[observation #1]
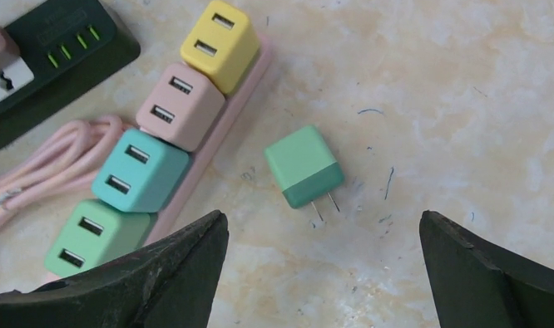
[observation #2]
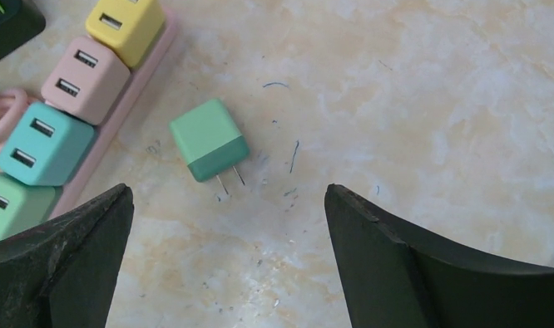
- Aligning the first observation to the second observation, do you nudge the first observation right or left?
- left
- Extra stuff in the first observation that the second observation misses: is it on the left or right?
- left
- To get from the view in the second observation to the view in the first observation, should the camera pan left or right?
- left
